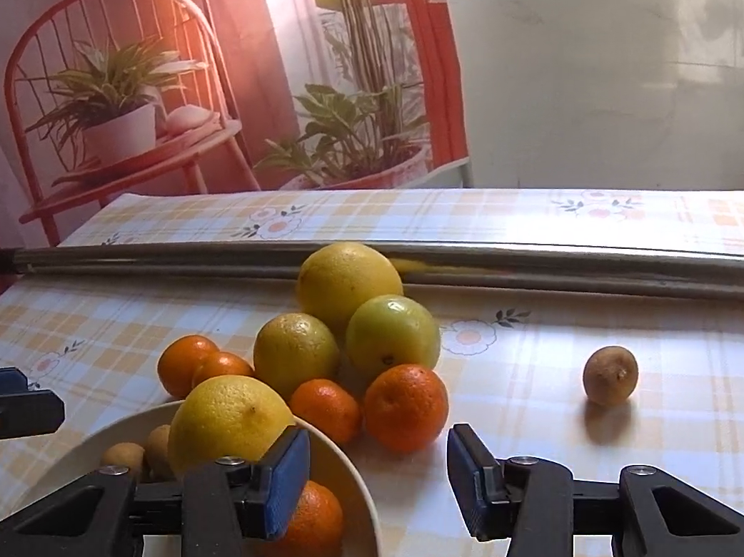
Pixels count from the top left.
Check whether the width of the tangerine located at <404, 404> is under 82 mm. Write 1 for yes and 0 for no. 1
what is distance of the brown fruit located at <610, 371> to the camera 225 mm
